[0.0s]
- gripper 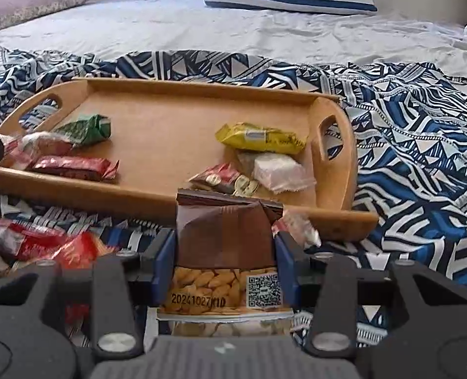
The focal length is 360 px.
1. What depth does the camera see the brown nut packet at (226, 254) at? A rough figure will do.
132 mm
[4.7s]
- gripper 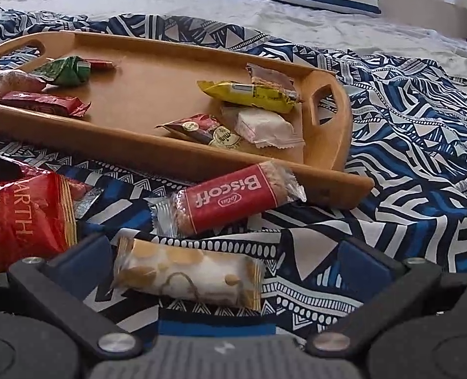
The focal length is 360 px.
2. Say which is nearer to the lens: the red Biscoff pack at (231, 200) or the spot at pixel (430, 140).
the red Biscoff pack at (231, 200)
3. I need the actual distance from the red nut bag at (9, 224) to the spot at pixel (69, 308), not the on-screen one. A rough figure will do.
95 mm
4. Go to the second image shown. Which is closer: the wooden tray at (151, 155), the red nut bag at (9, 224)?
the red nut bag
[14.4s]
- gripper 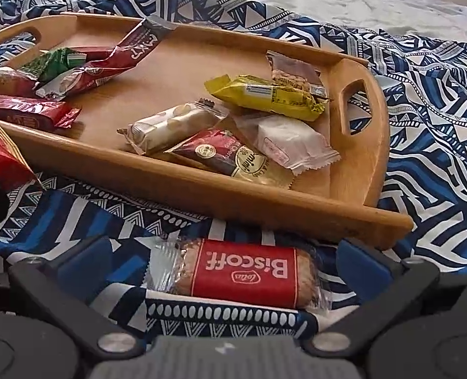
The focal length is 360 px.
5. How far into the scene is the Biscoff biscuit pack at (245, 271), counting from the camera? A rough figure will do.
162 mm
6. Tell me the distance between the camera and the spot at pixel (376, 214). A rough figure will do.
175 mm
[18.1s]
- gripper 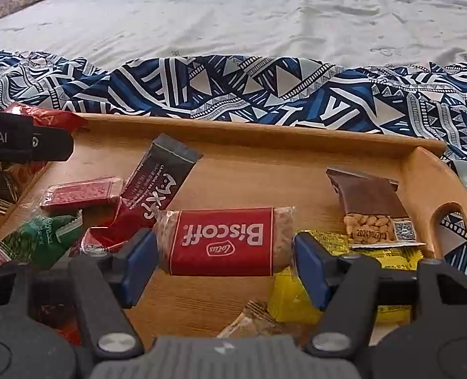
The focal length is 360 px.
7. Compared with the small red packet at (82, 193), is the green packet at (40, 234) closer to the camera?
yes
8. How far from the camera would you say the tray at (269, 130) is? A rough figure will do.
287 mm
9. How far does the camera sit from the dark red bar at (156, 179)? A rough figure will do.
228 mm
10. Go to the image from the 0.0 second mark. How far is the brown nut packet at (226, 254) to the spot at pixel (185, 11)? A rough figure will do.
1146 mm
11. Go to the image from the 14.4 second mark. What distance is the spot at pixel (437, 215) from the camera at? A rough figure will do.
206 mm
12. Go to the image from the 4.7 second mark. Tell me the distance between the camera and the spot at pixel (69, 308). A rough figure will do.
67 mm
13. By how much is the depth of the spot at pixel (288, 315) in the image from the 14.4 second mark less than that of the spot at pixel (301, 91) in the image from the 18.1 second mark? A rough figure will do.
231 mm
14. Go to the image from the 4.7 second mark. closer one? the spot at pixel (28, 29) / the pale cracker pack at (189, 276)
the pale cracker pack at (189, 276)
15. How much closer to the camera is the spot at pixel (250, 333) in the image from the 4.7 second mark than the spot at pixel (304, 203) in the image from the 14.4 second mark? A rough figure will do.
33 mm
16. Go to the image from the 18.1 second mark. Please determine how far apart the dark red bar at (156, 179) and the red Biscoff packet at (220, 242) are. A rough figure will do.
106 mm
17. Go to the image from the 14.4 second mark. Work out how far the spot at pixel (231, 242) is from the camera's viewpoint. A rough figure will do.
178 mm
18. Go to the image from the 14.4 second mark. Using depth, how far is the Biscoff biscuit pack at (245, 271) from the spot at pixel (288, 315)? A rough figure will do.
29 mm
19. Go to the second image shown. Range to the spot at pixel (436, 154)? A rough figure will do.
311 mm
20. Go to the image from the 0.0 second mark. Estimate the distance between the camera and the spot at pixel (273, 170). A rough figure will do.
295 mm
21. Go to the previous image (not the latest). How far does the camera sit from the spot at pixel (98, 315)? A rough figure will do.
66 mm
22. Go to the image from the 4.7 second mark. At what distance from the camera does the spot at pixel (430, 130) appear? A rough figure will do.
348 mm
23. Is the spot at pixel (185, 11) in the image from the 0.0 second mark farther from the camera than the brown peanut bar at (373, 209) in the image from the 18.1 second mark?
yes
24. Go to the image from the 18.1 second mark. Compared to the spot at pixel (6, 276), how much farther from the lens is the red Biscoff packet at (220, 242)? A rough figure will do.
59 mm
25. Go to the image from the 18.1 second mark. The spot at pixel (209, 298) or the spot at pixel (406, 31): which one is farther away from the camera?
the spot at pixel (406, 31)
